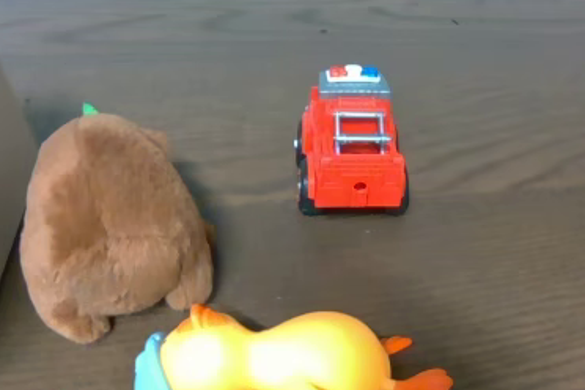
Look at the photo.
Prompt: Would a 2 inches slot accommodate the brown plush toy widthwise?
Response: no

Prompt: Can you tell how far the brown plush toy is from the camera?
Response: around 8.5 inches

